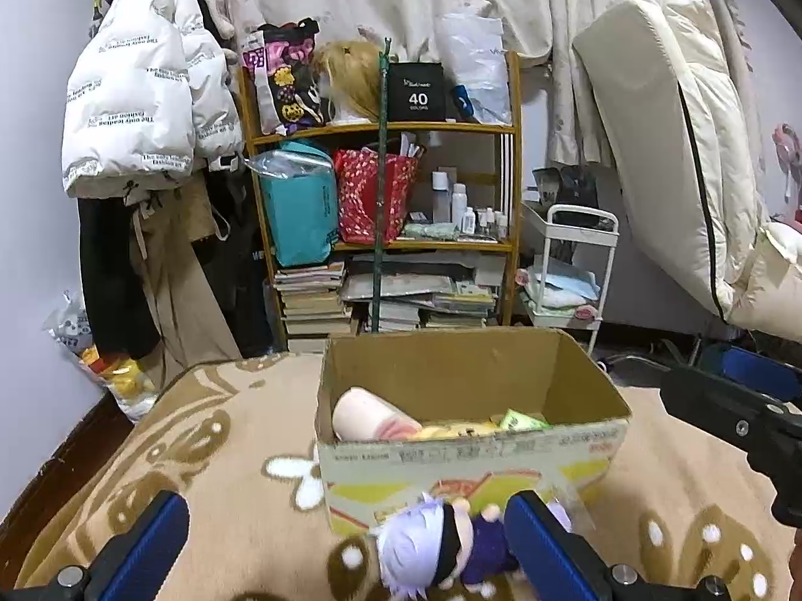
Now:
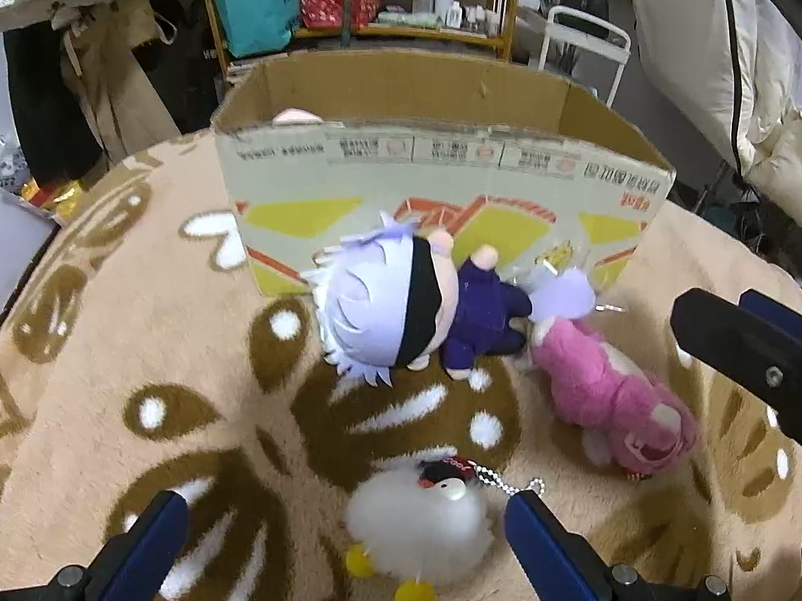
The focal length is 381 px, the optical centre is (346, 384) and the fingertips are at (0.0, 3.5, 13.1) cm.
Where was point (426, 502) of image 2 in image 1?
out of view
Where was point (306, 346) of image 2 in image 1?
[367, 573]
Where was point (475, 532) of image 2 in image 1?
out of view
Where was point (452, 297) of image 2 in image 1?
[468, 542]
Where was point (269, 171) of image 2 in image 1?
[351, 466]
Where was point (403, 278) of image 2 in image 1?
[437, 535]
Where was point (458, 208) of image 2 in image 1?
[473, 482]
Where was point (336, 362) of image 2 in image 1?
[388, 585]
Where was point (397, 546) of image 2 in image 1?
out of view
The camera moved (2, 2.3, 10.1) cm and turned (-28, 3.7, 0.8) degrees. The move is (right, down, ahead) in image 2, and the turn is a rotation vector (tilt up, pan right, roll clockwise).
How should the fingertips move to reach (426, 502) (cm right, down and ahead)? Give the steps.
Same point in image 1: out of view, so can't triangulate
Depth ≈ 13.7 cm
Right of the camera ≈ 3.0 cm
Down from the camera ≈ 4.5 cm
From the fingertips = (right, down, depth) - fingertips = (3.0, 4.5, 13.7) - (0.0, 3.5, 13.1) = (3.0, 1.0, 0.6) cm
Between the fingers? maybe
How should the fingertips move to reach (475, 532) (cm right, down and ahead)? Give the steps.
Same point in image 1: out of view, so can't triangulate
Depth ≈ 13.3 cm
Right of the camera ≈ 5.0 cm
Down from the camera ≈ 5.7 cm
From the fingertips = (right, down, depth) - fingertips = (5.0, 5.7, 13.3) - (0.0, 3.5, 13.1) = (5.0, 2.2, 0.2) cm
Between the fingers? no
